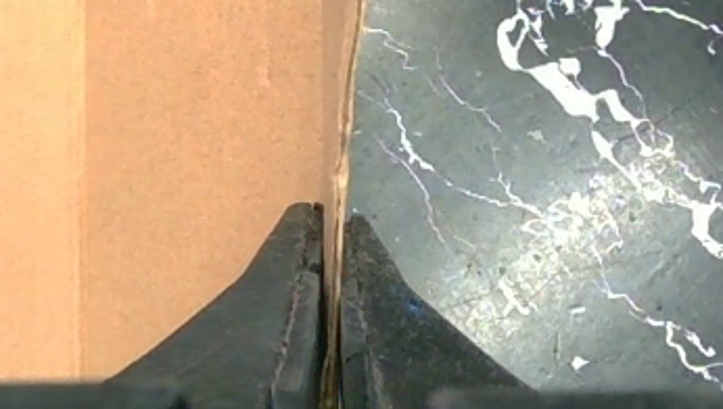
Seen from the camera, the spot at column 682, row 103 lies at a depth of 14 in.
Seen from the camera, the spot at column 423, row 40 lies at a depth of 13 in.
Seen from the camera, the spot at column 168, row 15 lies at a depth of 8 in.
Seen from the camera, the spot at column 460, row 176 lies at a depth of 14 in.
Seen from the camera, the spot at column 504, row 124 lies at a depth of 14 in.
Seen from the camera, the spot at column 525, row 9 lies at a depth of 14 in.
